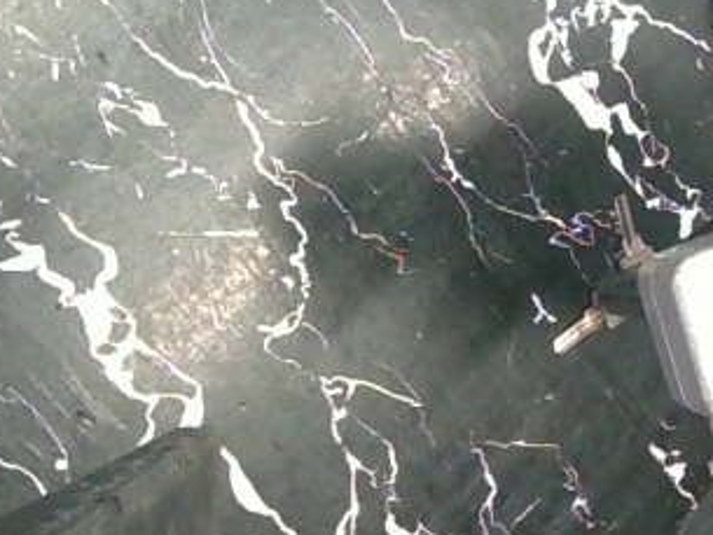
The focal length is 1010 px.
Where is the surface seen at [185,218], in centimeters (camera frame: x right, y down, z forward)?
(-5.2, -1.5, 33.6)

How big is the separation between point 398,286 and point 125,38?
121 mm

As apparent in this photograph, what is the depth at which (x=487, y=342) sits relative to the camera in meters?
0.386

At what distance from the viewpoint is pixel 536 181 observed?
387 mm

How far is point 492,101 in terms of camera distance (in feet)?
1.234

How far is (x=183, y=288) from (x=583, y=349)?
0.536 ft

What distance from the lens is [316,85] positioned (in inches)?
13.74

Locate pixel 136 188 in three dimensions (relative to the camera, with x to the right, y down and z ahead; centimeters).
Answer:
(-6.6, -2.4, 32.9)

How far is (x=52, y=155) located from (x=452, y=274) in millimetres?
141

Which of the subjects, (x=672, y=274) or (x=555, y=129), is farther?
(x=555, y=129)

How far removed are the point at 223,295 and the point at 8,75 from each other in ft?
0.295

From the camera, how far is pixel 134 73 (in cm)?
32.6

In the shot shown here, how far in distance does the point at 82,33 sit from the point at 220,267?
3.18 inches

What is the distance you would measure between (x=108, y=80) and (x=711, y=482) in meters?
0.306

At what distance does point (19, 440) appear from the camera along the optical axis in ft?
1.059

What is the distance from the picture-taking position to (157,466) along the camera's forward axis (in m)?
0.132

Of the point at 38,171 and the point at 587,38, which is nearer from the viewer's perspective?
the point at 38,171

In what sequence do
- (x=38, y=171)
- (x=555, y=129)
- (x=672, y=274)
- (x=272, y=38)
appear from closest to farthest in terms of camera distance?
(x=672, y=274) → (x=38, y=171) → (x=272, y=38) → (x=555, y=129)

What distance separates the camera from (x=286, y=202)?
0.349 metres

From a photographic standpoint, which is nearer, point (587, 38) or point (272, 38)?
point (272, 38)

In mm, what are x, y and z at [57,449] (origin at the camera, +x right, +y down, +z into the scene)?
(-90, 57, 327)

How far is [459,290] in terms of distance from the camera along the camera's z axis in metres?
0.379

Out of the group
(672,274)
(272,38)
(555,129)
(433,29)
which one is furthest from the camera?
(555,129)
